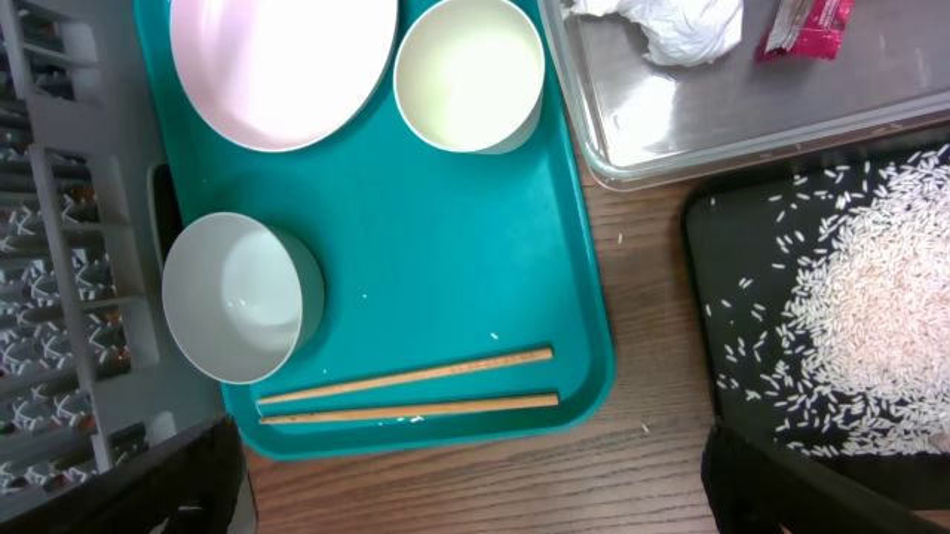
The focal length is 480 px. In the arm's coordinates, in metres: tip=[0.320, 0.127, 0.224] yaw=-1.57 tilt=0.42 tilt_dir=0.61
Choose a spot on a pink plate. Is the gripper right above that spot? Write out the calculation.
Pink plate: at (282, 60)
Where the gripper would land: (559, 288)
Gap right in the image ≈ -0.204 m
Gap up in the image ≈ 0.162 m
Image right, in the arm's axes = (cos(yaw), sin(yaw)) = (cos(-1.57), sin(-1.57)) = (0.001, -1.000)
Image up, in the arm's axes = (-sin(yaw), cos(yaw)) = (1.000, 0.001)
Move = gap right * image right + gap up * image up = -0.204 * (0.001, -1.000) + 0.162 * (1.000, 0.001) = (0.162, 0.204) m
Target = tip + move = (0.320, 0.127) + (0.162, 0.204) = (0.482, 0.331) m
Distance to move = sqrt(0.162^2 + 0.204^2) = 0.260 m
Lined up (within 0.02 m)? 0.260 >= 0.02, so no
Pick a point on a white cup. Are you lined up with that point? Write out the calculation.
White cup: at (469, 58)
Where the gripper would land: (559, 288)
Gap right in the image ≈ -0.041 m
Gap up in the image ≈ 0.125 m
Image right, in the arm's axes = (cos(yaw), sin(yaw)) = (cos(-1.57), sin(-1.57)) = (0.001, -1.000)
Image up, in the arm's axes = (-sin(yaw), cos(yaw)) = (1.000, 0.001)
Move = gap right * image right + gap up * image up = -0.041 * (0.001, -1.000) + 0.125 * (1.000, 0.001) = (0.125, 0.041) m
Target = tip + move = (0.320, 0.127) + (0.125, 0.041) = (0.445, 0.168) m
Distance to move = sqrt(0.125^2 + 0.041^2) = 0.132 m
Lined up (within 0.02 m)? 0.132 >= 0.02, so no
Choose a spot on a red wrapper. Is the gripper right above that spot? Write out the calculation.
Red wrapper: at (806, 31)
Where the gripper would land: (559, 288)
Gap right in the image ≈ 0.118 m
Gap up in the image ≈ 0.134 m
Image right, in the arm's axes = (cos(yaw), sin(yaw)) = (cos(-1.57), sin(-1.57)) = (0.001, -1.000)
Image up, in the arm's axes = (-sin(yaw), cos(yaw)) = (1.000, 0.001)
Move = gap right * image right + gap up * image up = 0.118 * (0.001, -1.000) + 0.134 * (1.000, 0.001) = (0.134, -0.118) m
Target = tip + move = (0.320, 0.127) + (0.134, -0.118) = (0.454, 0.009) m
Distance to move = sqrt(0.134^2 + (-0.118)^2) = 0.179 m
Lined up (within 0.02 m)? 0.179 >= 0.02, so no
